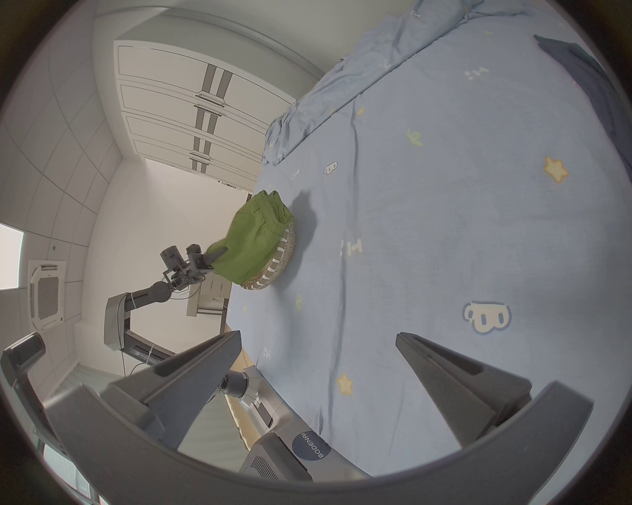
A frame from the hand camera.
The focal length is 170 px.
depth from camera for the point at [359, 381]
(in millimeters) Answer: 225 mm or so.
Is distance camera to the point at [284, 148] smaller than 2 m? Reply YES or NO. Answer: YES
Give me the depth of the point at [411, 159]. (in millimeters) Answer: Estimated at 243 mm.
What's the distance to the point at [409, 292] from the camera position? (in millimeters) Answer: Somewhere near 209 mm.
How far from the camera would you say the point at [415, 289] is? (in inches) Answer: 8.0 in.
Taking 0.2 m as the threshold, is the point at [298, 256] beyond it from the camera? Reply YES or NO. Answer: YES
